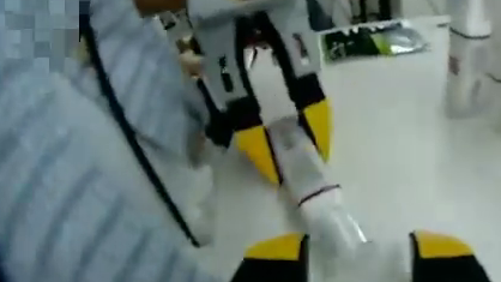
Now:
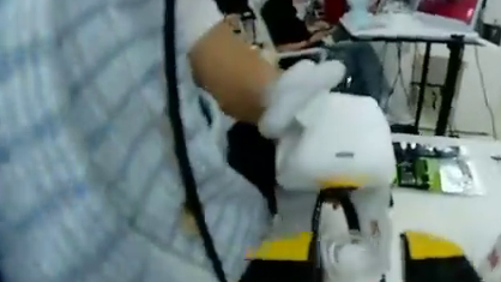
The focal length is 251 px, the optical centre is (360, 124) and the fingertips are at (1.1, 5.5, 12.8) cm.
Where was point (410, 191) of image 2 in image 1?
[359, 58]
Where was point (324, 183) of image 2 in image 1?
out of view
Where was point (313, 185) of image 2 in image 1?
[223, 0]
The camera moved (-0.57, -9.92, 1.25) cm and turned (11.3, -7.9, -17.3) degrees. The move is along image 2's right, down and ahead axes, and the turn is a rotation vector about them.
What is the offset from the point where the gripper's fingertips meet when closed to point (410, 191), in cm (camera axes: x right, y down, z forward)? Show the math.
In image 1: (359, 58)
Lens distortion: small
Without the rotation = (359, 58) rotated by (-11.3, 7.9, 17.3) degrees = (405, 116)
Parallax in y = 116 − 191 = -75 px
Pixels from centre = 116 − 124 = -8 px
Depth = (focal length × move down − pixels from centre × move ahead) / parallax = (251 × (-9.92) − (-8) × 1.25) / (-75) = (-2489.92 − (-10)) / (-75) = -2479.92 / (-75) = 33.1 cm
Right of the camera ≈ 6.9 cm
Down from the camera ≈ 9.2 cm
From the fingertips = (right, down, depth) − fingertips = (6.9, 9.2, 33.1) − (1.1, 5.5, 12.8) = (5.8, 3.7, 20.3) cm
Between the fingers? no
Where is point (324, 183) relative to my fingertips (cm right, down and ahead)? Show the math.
In image 1: out of view, so can't triangulate
Depth ≈ 13.3 cm
Right of the camera = (x − centre x) × depth / focal length = (324 − 360) × 13.3 / 251 = -1.9 cm
Down from the camera = (y − centre y) × depth / focal length = (183 − 124) × 13.3 / 251 = 3.1 cm
From the fingertips = (right, down, depth) − fingertips = (-1.9, 3.1, 13.3) − (1.1, 5.5, 12.8) = (-3.0, -2.4, 0.5) cm
Between the fingers? no
